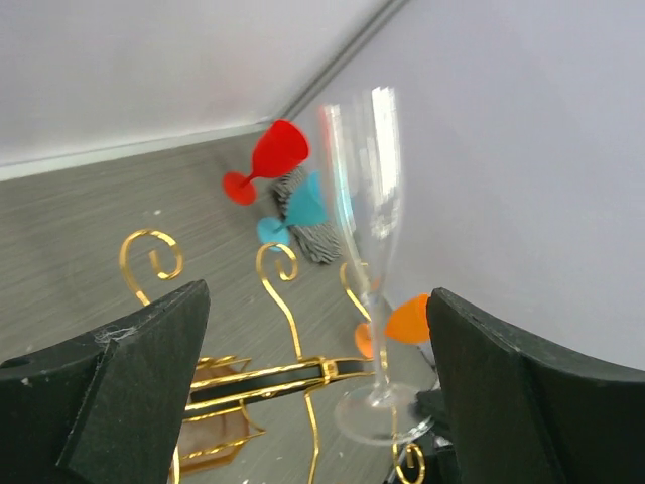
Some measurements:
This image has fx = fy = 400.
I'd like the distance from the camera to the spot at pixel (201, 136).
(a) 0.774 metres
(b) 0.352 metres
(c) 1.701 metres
a
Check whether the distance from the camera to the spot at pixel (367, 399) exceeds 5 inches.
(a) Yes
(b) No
a
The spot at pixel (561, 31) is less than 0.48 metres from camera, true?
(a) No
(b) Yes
a
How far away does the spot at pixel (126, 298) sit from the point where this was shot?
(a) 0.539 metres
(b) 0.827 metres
a
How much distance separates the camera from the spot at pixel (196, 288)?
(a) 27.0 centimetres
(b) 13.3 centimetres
b
